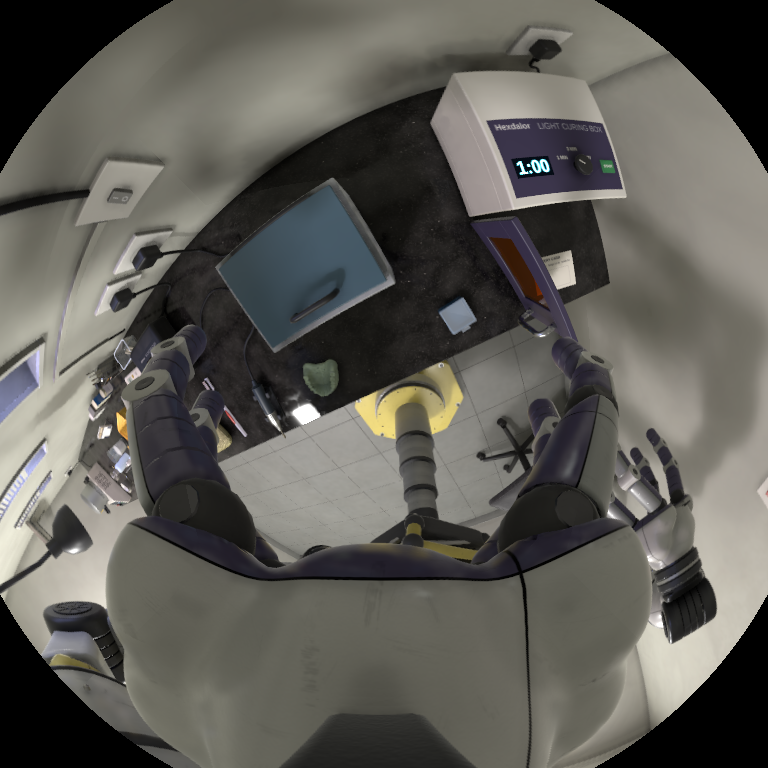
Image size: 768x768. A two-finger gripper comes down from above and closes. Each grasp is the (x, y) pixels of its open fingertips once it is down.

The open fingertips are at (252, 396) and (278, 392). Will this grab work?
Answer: Yes

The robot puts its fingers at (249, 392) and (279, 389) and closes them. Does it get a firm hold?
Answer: Yes

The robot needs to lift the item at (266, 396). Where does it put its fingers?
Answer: [[251, 399], [282, 393]]

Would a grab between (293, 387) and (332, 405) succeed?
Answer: No

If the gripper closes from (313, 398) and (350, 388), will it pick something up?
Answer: No

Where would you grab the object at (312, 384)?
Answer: [[300, 367], [341, 384]]

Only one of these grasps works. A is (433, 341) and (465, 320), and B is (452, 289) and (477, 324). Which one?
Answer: B

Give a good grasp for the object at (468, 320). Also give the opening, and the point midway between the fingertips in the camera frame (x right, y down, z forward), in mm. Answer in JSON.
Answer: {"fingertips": [[440, 324], [472, 303]], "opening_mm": 71, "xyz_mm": [128, -124, 446]}

